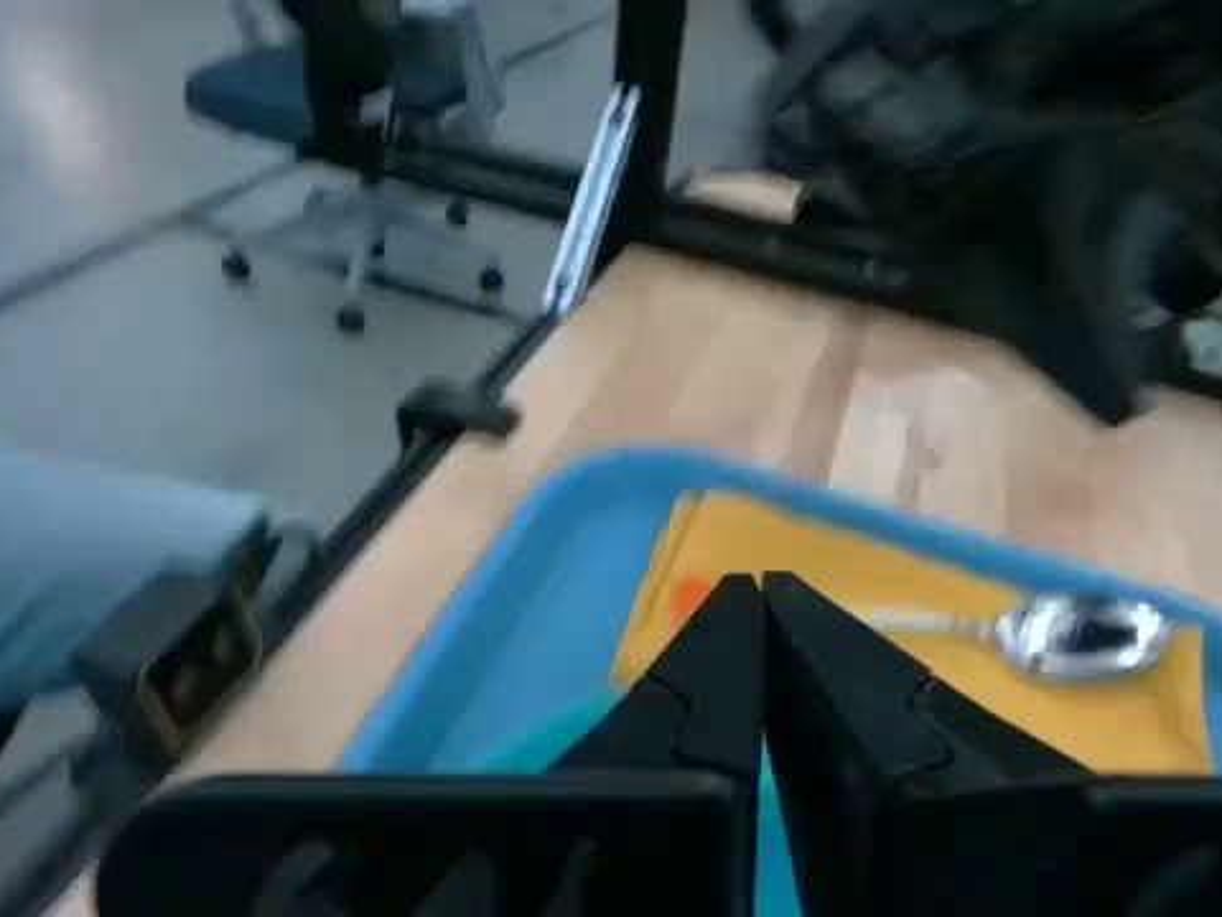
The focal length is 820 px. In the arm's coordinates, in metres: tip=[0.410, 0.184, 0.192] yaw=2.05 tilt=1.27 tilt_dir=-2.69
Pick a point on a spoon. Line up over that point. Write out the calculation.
Spoon: at (1078, 632)
Spot straight below the gripper: below the picture
Error right in the picture ≈ 0.175 m
Error up in the picture ≈ 0.152 m
Picture right, in the arm's axes = (cos(yaw), sin(yaw)) = (cos(2.05), sin(2.05)) = (-0.461, 0.887)
Picture up, in the arm's axes = (-sin(yaw), cos(yaw)) = (-0.887, -0.461)
Move = error right × picture right + error up × picture up = 0.175 × (-0.461, 0.887) + 0.152 × (-0.887, -0.461) = (-0.215, 0.085) m
Goal = tip + move = (0.410, 0.184) + (-0.215, 0.085) = (0.195, 0.269) m
Distance to move = √((-0.215)² + 0.085²) = 0.231 m
Lined up to begin with (within 0.02 m)? 0.231 ≥ 0.02, so no
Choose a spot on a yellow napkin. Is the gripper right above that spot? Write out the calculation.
Yellow napkin: at (877, 574)
Spot straight below the gripper: below the picture
Error right in the picture ≈ 0.098 m
Error up in the picture ≈ 0.186 m
Picture right, in the arm's axes = (cos(yaw), sin(yaw)) = (cos(2.05), sin(2.05)) = (-0.461, 0.887)
Picture up, in the arm's axes = (-sin(yaw), cos(yaw)) = (-0.887, -0.461)
Move = error right × picture right + error up × picture up = 0.098 × (-0.461, 0.887) + 0.186 × (-0.887, -0.461) = (-0.210, 0.001) m
Goal = tip + move = (0.410, 0.184) + (-0.210, 0.001) = (0.200, 0.185) m
Distance to move = √((-0.210)² + 0.001²) = 0.210 m
Lined up (within 0.02 m)? 0.210 ≥ 0.02, so no
